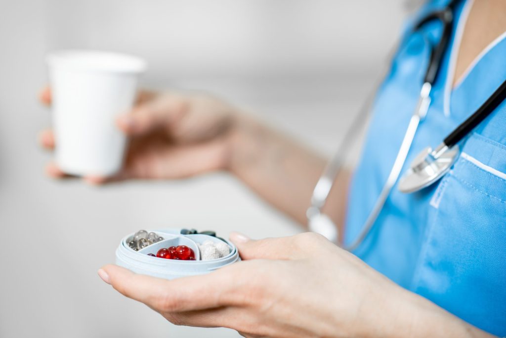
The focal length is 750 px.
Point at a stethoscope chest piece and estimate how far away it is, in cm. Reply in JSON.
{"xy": [428, 168], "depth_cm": 47.1}
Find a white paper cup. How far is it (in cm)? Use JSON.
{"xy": [91, 108], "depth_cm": 60.2}
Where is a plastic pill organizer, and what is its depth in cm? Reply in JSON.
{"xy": [175, 265], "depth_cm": 41.1}
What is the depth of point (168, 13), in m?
0.90
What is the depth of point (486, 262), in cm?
43.9
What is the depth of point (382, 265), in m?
0.55
